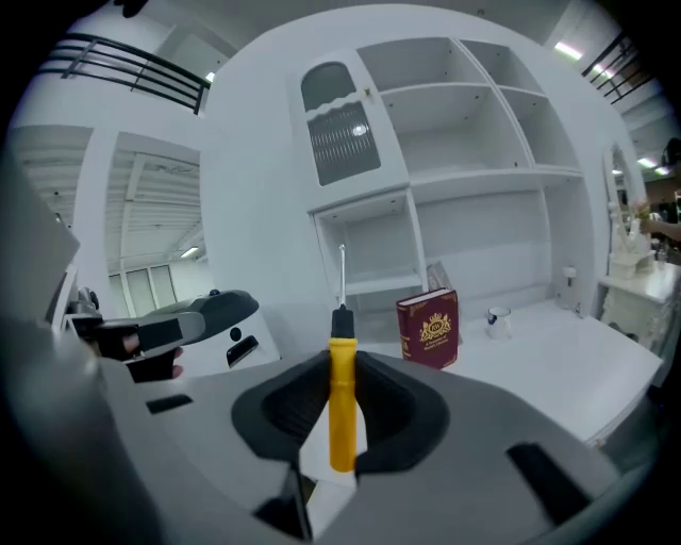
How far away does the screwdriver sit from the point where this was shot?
about 3.8 inches
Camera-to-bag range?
This photo doesn't show any bag.
